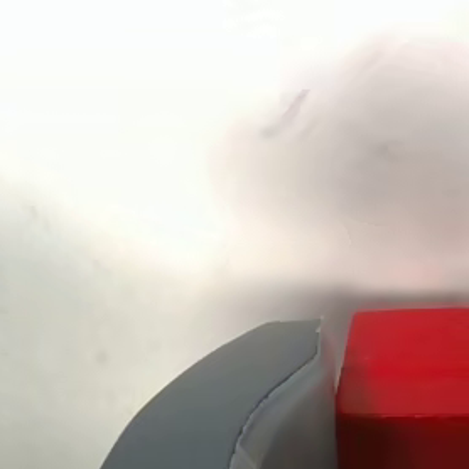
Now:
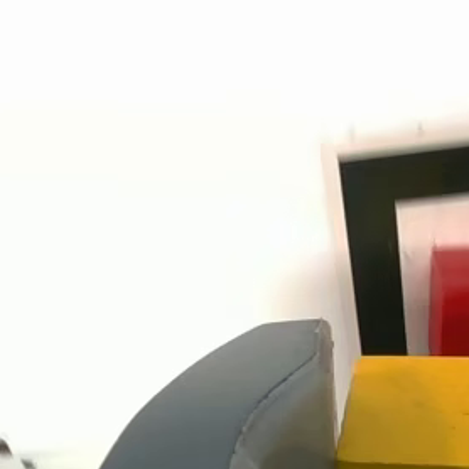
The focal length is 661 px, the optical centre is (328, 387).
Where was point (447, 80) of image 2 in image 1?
out of view
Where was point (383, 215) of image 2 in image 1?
out of view
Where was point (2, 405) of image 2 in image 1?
out of view
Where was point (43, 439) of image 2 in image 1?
out of view
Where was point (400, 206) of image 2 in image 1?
out of view
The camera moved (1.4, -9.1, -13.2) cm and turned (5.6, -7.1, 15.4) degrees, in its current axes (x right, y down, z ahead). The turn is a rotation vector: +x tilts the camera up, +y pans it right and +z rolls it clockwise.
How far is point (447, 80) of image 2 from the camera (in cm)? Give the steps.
In image 1: out of view, so can't triangulate
Depth by eye: about 20.9 cm
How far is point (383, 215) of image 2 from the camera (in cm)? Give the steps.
In image 1: out of view, so can't triangulate
Depth by eye: about 23.2 cm
